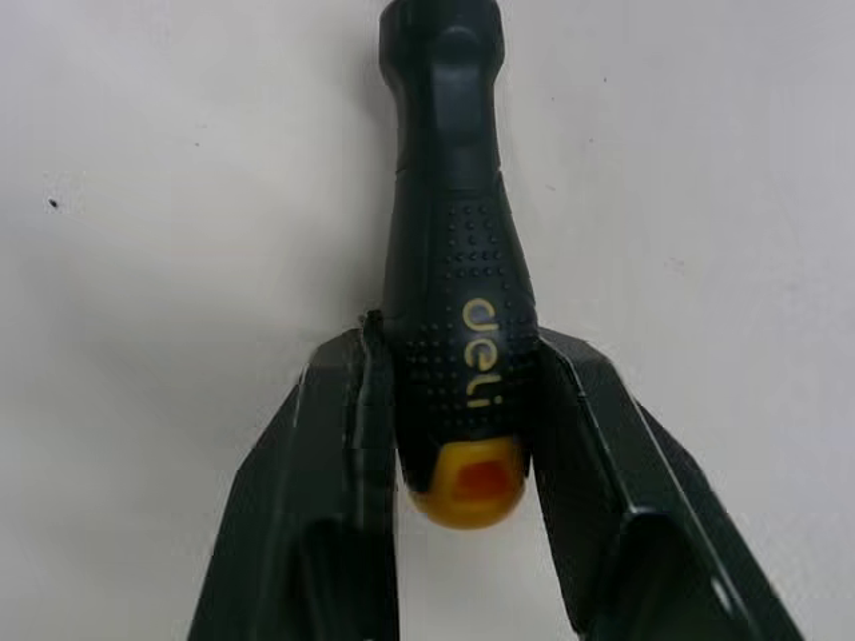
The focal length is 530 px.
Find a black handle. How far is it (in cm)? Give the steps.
Location: (458, 301)
Edge pixels: (388, 253), (517, 238)
Apparent size = sqrt((517 - 388)**2 + (253 - 238)**2) = 130 px
Actual size ~ 2.1 cm
Distance = focal length * actual size / apparent size = 530 * 2.1 / 130 = 8.6 cm
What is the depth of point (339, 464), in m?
0.060
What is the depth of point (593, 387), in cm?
6.9
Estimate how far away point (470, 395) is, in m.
0.079
